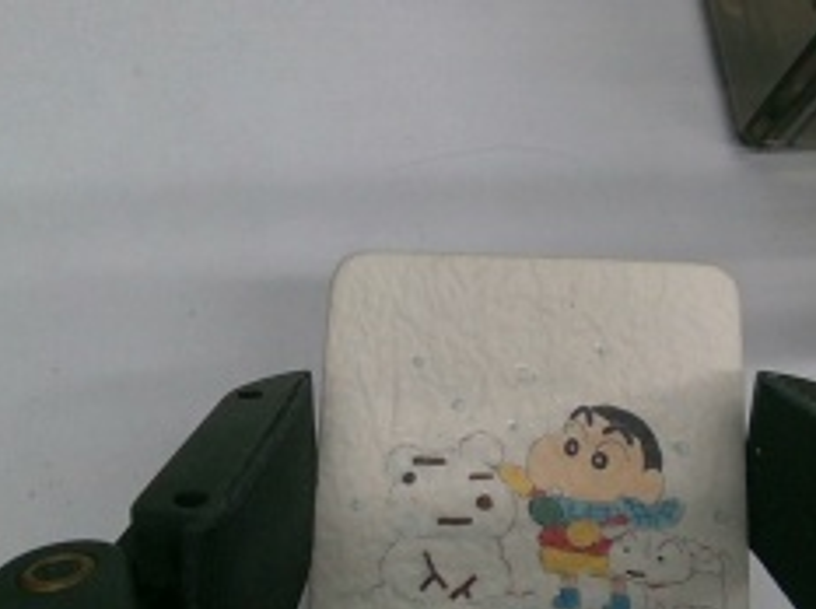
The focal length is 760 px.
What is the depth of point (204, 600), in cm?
6.7
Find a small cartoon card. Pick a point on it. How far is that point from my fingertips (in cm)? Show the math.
Where the fingertips would meet: at (547, 434), depth ≈ 11.2 cm
Small cartoon card: at (534, 516), depth ≈ 9.0 cm
Forward = object depth − fingertip depth = 9.0 − 11.2 = -2.2 cm
Right of the fingertips ≈ -0.3 cm
Down from the fingertips ≈ 0.9 cm
Distance = √(forward² + right² + down²) = √((-2.2)² + (-0.3)² + 0.9²) = 2.4 cm
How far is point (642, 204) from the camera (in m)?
0.162
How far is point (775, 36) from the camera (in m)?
0.150
